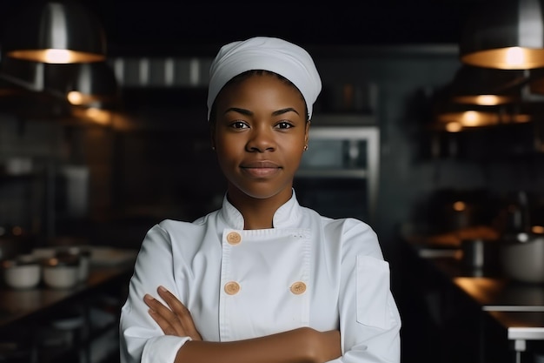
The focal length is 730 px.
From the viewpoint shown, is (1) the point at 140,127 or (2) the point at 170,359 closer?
(2) the point at 170,359

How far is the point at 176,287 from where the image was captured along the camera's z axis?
146 centimetres

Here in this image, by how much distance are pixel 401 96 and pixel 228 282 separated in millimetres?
4408

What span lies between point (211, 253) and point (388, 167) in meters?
4.25

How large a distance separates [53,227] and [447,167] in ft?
9.99

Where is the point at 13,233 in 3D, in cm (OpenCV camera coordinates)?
(-131, 26, 370)

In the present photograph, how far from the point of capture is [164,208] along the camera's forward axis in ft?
18.4

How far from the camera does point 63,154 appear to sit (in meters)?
5.54

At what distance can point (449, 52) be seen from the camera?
552cm

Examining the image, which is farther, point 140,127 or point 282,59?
point 140,127

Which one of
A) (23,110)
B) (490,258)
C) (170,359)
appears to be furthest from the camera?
(23,110)

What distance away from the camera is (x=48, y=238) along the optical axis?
5.52 meters

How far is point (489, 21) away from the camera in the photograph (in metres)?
2.39

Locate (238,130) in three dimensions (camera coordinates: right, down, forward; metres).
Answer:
(-0.06, -0.10, 1.38)

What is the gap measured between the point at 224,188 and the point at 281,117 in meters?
4.17

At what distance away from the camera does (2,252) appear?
10.9 ft

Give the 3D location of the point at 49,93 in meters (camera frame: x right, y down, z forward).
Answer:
(-1.15, -0.45, 3.76)

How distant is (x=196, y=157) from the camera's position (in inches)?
218

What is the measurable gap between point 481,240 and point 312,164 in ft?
7.04

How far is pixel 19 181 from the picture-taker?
4.98 metres

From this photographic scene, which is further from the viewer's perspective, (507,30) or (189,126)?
(189,126)

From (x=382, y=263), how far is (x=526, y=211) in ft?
11.2

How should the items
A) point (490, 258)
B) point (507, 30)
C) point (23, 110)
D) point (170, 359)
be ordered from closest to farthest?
point (170, 359), point (507, 30), point (490, 258), point (23, 110)
